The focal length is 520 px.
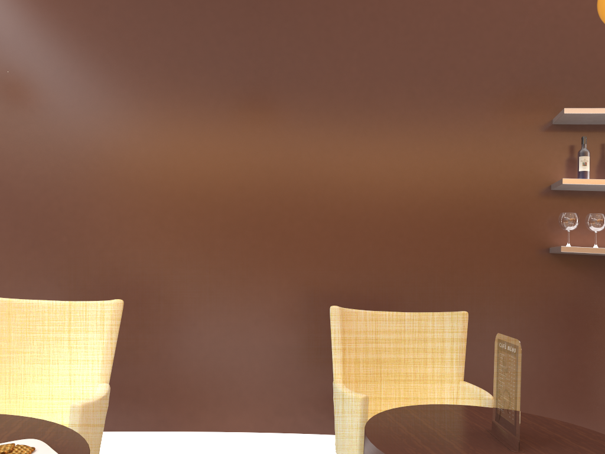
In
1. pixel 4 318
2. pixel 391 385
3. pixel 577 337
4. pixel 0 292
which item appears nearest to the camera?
pixel 4 318

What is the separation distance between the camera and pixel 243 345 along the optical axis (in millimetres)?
3437

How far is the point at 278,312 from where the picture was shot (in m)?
3.48

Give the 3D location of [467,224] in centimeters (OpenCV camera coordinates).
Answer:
(112, -1, 354)

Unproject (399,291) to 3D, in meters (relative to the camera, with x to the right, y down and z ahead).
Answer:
(0.65, 0.44, 3.53)

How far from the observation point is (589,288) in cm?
340

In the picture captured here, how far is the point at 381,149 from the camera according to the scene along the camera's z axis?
3.59 meters

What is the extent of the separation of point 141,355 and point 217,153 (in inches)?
54.7

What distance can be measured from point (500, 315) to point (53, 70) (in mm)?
3300

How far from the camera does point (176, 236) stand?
134 inches

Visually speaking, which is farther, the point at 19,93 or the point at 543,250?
the point at 543,250

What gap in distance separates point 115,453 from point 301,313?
1.42 meters

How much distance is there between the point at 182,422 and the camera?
3352 mm

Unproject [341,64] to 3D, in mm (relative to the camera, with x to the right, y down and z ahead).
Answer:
(272, -1125, 3623)

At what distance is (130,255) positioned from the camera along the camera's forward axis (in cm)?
335

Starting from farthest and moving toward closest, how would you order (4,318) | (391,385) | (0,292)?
(0,292), (391,385), (4,318)

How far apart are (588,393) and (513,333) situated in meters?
0.58

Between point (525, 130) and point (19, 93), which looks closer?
point (19, 93)

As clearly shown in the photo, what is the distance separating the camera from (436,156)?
3.59 m

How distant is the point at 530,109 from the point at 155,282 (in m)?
2.76

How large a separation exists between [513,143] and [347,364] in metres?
1.99

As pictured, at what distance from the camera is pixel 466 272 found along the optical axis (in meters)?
3.52

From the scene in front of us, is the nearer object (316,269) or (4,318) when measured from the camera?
(4,318)
